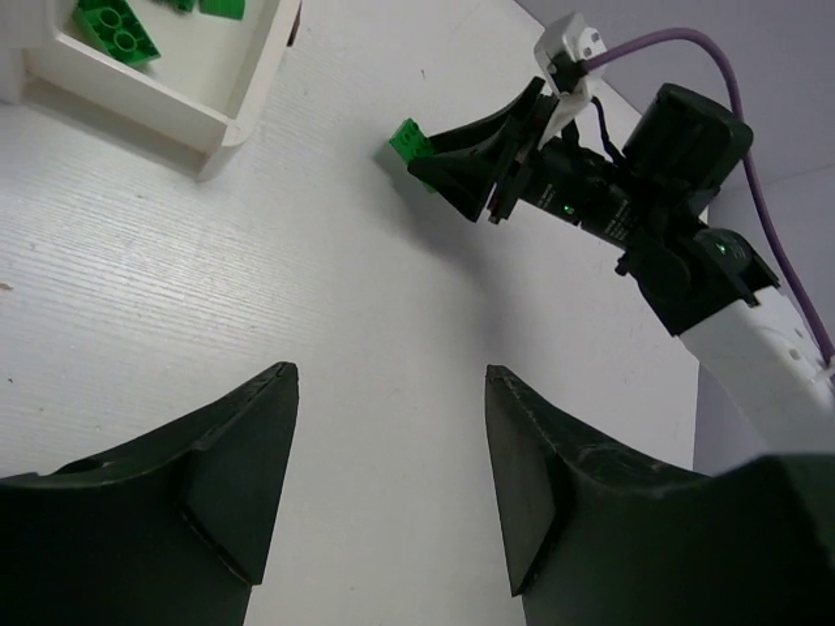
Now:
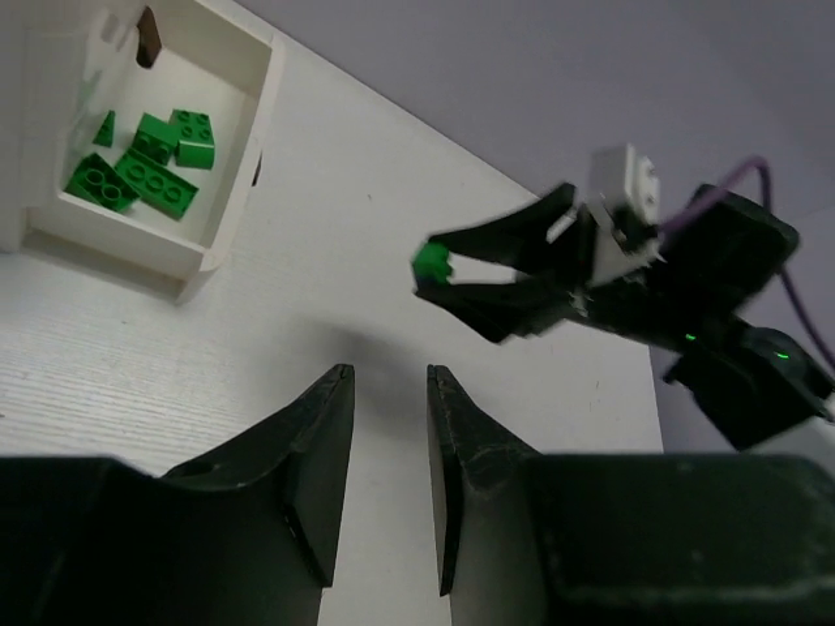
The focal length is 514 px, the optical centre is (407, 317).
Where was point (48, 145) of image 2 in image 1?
out of view
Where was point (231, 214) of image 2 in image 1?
[261, 79]
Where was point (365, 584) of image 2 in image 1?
[379, 487]
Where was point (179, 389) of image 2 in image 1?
[198, 275]
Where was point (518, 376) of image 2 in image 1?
[560, 292]
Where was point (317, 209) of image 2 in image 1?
[361, 82]
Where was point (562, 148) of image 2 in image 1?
[655, 30]
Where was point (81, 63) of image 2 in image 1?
out of view
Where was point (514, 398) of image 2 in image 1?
[553, 315]
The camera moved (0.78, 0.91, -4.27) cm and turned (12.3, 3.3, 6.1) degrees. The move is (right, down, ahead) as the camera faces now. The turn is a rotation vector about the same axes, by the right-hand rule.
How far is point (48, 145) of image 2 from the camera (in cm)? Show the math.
Same point in image 1: out of view, so can't triangulate
Depth by eye ≈ 27.3 cm
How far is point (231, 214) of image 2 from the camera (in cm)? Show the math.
Same point in image 1: (261, 79)
Lens distortion: small
With the camera's turn undone = (261, 79) rotated by (-12.3, -3.3, -6.1) degrees = (222, 216)
Parallax in x = 222 − 231 = -9 px, too small to triangulate
Depth by eye ≈ 40.5 cm
